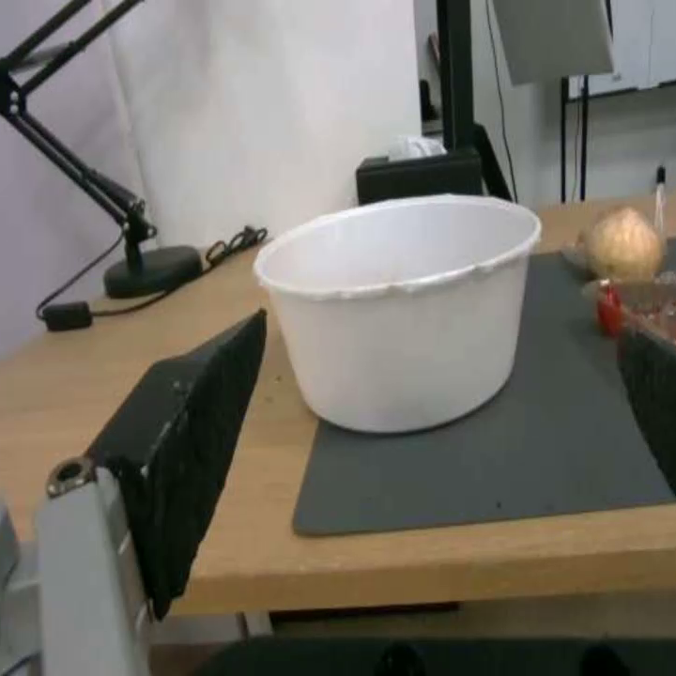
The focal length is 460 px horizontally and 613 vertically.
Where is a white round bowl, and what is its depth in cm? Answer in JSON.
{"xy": [405, 310], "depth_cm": 28.5}
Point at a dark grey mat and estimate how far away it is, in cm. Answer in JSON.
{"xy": [536, 452], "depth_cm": 30.1}
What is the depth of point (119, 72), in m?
0.81
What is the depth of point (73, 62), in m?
0.77
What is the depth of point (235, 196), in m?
0.87
